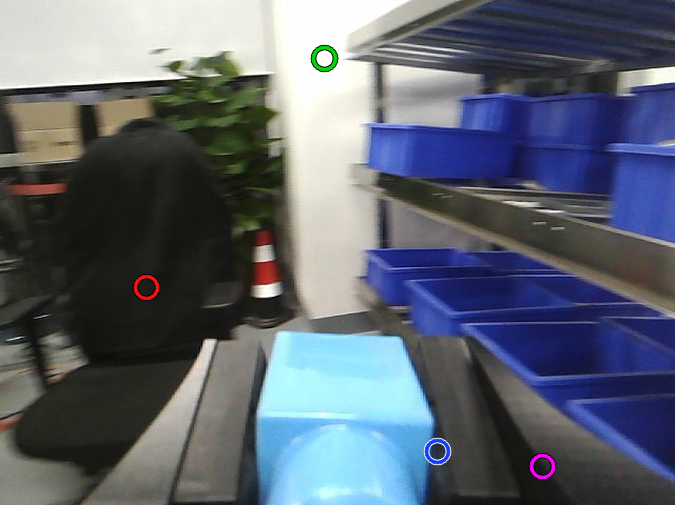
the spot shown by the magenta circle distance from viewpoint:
7.1 centimetres
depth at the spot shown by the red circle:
130.7 centimetres
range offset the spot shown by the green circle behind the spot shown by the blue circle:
207.9 centimetres
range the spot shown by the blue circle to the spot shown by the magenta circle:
1.8 centimetres
